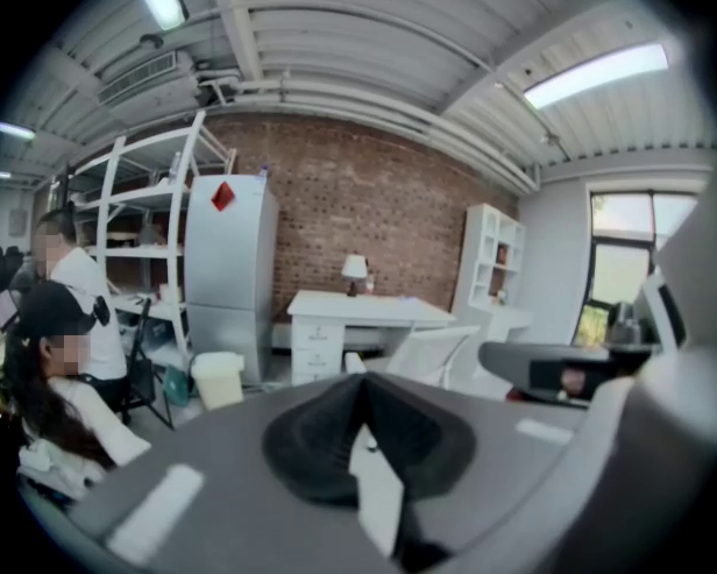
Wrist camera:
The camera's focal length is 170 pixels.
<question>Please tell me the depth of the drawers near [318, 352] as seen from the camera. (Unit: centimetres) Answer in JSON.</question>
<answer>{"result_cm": 107.0}</answer>
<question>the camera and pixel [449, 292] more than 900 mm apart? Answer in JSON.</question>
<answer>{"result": true}</answer>
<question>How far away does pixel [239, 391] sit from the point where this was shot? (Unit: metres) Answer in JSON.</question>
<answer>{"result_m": 0.856}</answer>
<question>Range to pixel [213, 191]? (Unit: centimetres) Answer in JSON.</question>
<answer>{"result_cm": 80.7}</answer>
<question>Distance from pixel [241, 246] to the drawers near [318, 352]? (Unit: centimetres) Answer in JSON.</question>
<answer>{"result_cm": 81.4}</answer>
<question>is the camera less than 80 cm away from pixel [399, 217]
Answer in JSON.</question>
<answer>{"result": false}</answer>
